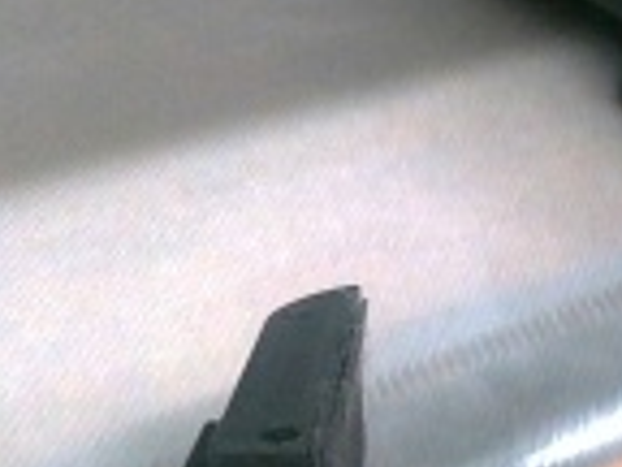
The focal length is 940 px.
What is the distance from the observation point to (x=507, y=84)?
0.604 feet

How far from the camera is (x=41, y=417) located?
0.140 meters

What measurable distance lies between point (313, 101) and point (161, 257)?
44 mm

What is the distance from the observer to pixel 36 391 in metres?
0.143

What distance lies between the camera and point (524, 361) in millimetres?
144

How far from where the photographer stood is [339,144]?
0.174m

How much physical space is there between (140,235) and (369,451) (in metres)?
0.055

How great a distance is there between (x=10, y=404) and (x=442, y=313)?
6.7 centimetres

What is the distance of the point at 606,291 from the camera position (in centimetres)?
15.2

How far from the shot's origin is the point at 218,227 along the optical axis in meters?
0.163

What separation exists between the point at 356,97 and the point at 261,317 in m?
0.053

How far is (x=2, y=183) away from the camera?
16.9cm

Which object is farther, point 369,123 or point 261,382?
point 369,123

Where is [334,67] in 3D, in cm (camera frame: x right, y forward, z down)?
(0.5, 18.7, -3.2)

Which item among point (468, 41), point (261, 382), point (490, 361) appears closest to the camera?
point (261, 382)

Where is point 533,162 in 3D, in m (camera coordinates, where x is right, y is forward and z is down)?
(0.041, 0.171, -0.013)

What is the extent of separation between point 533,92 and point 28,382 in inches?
4.18

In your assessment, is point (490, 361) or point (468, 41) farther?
point (468, 41)

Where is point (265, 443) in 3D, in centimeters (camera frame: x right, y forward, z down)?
(-0.3, 7.3, 1.7)

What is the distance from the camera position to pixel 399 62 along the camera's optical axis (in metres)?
0.188

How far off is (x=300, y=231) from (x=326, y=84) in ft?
0.120

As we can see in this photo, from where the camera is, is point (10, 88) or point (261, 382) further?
point (10, 88)

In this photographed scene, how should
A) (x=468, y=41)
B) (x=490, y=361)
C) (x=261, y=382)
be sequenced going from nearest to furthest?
(x=261, y=382) < (x=490, y=361) < (x=468, y=41)
